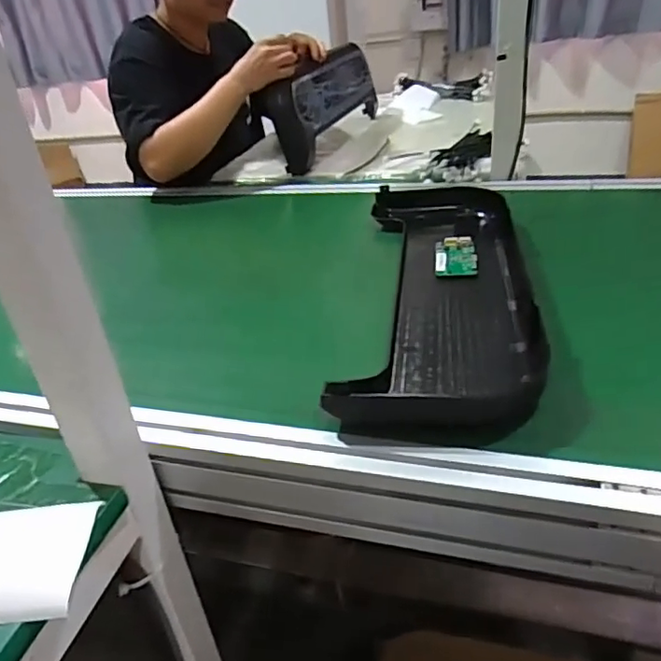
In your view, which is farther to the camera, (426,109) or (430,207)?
(426,109)

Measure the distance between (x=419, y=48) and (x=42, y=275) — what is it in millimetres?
2676

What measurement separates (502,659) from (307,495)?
1.727ft

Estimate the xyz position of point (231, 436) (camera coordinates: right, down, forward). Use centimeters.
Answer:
(-8.8, 9.3, 50.4)

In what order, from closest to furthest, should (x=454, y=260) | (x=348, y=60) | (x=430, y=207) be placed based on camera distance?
1. (x=454, y=260)
2. (x=430, y=207)
3. (x=348, y=60)

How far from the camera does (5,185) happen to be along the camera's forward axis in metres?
0.335

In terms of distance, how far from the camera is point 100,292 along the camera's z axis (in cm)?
115.5

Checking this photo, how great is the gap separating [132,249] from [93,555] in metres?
0.829

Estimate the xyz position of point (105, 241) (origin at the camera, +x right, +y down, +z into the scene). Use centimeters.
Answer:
(-44.5, -17.7, 113.2)

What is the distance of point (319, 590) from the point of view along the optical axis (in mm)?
1095

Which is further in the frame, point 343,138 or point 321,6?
point 321,6

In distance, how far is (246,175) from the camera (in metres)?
1.147

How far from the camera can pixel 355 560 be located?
3.473 ft

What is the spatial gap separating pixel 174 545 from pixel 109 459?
0.456 feet

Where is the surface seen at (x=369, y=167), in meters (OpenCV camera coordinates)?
(0.073, -0.308, 1.080)

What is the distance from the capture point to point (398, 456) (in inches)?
18.03

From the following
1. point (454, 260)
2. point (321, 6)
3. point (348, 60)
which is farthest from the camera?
point (321, 6)

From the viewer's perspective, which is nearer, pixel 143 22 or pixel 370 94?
pixel 143 22

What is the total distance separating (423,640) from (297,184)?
31.81 inches

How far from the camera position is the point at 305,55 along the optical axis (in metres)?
1.118

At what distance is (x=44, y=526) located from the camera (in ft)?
1.352

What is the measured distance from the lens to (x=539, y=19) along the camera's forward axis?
2402 mm

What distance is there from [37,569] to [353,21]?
9.063ft
